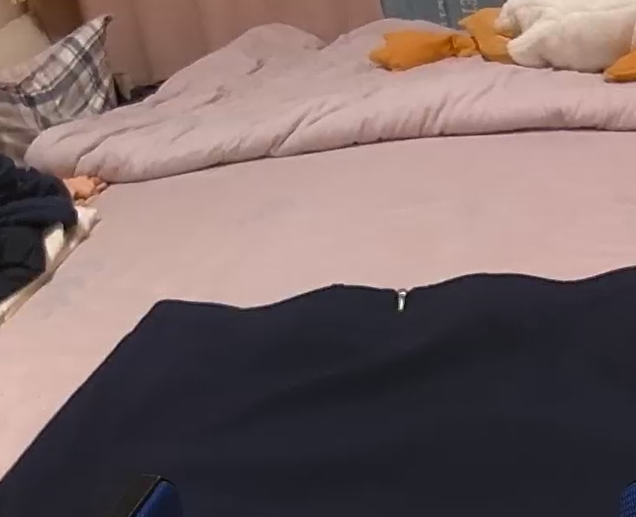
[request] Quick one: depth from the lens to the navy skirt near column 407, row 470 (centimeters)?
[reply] It's about 29 centimeters away.
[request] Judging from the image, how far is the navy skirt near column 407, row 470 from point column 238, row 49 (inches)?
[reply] Around 55 inches.
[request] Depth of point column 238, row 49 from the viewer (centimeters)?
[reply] It's roughly 145 centimeters from the lens.
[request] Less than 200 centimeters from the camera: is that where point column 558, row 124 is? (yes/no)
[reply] Yes
